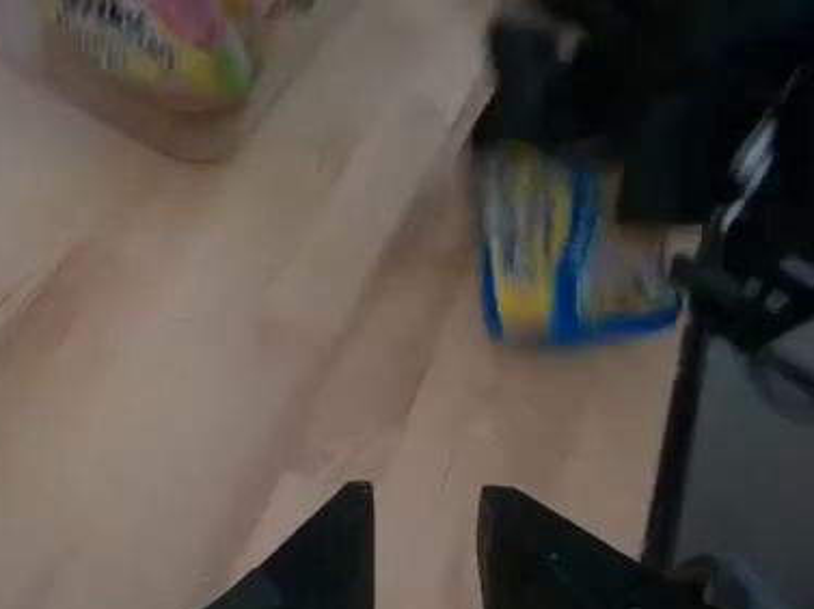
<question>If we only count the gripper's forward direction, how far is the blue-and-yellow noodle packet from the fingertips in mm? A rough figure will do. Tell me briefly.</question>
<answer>291 millimetres ahead.</answer>
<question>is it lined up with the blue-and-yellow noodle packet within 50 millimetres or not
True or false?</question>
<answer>false</answer>
